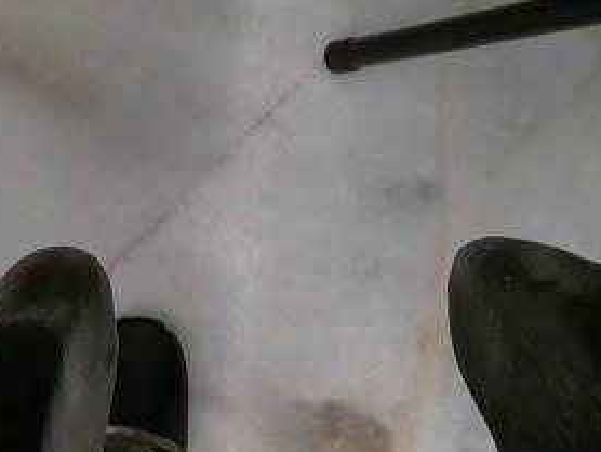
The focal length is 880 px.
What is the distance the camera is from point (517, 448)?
87 mm

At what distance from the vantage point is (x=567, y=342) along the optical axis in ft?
0.26

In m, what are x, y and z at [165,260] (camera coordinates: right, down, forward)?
(-0.100, 0.026, 0.631)

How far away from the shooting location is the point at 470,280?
0.329 feet

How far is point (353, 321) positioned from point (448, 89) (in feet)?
0.61

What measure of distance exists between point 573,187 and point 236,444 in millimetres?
313

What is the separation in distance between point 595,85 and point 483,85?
0.08 meters

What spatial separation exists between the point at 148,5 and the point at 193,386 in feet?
0.93

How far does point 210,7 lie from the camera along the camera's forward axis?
0.64 metres

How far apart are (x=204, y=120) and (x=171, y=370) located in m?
0.18

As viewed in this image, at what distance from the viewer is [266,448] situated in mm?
641

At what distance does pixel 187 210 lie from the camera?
2.078 feet

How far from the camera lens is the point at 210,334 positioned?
636 millimetres

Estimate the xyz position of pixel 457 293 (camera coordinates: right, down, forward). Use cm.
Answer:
(1.8, 0.8, 10.5)

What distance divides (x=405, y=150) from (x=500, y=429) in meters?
0.57

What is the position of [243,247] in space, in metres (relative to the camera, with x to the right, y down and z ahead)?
(-0.043, 0.016, 0.639)

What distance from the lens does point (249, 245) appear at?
639 millimetres

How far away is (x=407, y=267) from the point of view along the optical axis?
0.66 m
